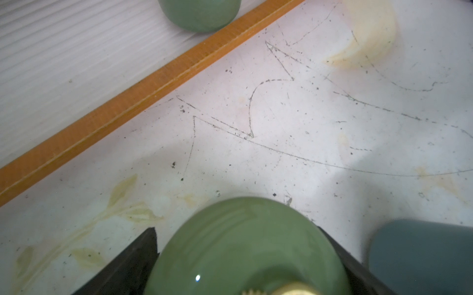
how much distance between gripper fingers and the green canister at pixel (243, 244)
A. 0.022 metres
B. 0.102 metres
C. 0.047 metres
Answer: C
